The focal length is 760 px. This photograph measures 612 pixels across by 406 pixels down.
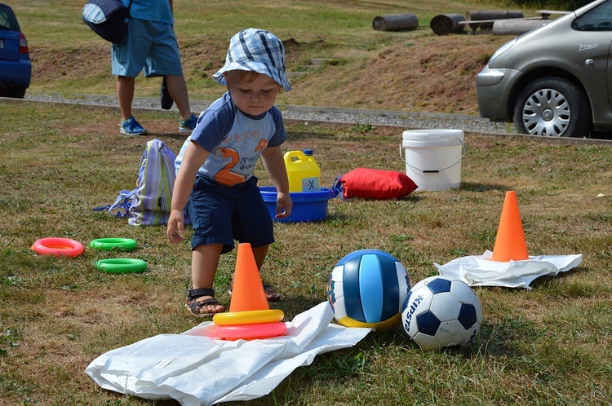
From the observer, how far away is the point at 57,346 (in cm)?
318

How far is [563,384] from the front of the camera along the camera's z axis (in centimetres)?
274

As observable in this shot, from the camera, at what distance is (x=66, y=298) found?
383cm

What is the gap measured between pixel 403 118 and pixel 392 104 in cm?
160

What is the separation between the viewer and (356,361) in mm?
2961

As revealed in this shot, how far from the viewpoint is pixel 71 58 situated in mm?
23203

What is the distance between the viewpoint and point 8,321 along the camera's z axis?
11.3 feet

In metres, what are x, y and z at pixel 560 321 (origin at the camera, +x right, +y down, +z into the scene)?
(1.13, 0.53, 3.38)

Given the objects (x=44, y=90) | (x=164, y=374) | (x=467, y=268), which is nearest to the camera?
(x=164, y=374)

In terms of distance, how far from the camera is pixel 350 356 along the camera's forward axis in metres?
3.03

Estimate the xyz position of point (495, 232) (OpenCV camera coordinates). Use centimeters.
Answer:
(129, 20, 517)

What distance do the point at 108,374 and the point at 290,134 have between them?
7647 millimetres

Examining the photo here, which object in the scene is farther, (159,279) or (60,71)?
(60,71)

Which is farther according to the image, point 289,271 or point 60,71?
point 60,71

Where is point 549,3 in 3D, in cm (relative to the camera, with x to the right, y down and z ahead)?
(1272, -1042, 3984)

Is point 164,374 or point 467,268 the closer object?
point 164,374

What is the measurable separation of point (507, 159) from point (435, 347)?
559 cm

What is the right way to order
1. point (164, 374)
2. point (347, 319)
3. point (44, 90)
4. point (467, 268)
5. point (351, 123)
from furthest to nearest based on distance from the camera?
point (44, 90)
point (351, 123)
point (467, 268)
point (347, 319)
point (164, 374)

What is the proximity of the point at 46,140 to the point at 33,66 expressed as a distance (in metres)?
14.4

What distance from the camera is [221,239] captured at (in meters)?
3.72

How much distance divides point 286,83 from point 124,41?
5.94 meters

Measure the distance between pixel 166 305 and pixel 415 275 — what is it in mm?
1364

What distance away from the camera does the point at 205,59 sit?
20.5m
